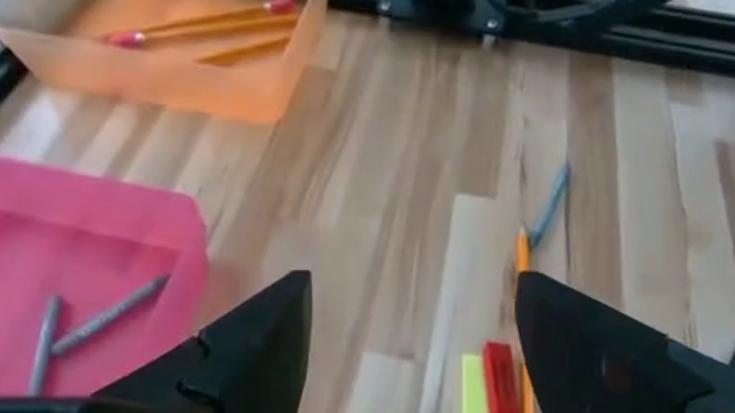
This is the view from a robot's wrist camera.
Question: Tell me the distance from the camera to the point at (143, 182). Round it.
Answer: Approximately 43 cm.

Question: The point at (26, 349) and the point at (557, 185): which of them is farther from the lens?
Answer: The farther one is the point at (557, 185).

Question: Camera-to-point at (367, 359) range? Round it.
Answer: The point at (367, 359) sits about 35 cm away.

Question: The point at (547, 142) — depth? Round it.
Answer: The point at (547, 142) sits about 46 cm away.

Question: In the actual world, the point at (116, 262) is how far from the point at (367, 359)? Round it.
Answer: approx 20 cm

